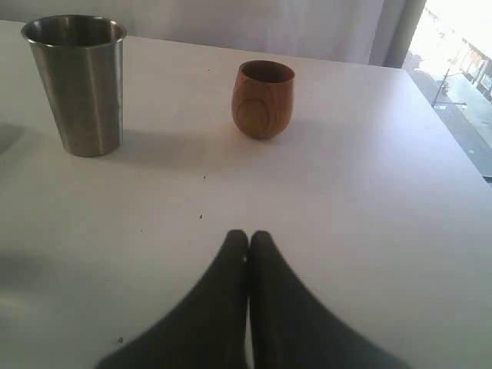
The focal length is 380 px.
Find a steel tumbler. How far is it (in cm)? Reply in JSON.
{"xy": [77, 84], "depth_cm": 33.5}
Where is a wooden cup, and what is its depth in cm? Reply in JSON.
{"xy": [263, 99], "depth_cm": 41.6}
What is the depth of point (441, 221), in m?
0.381
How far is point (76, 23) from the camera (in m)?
0.364
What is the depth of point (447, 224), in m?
0.376
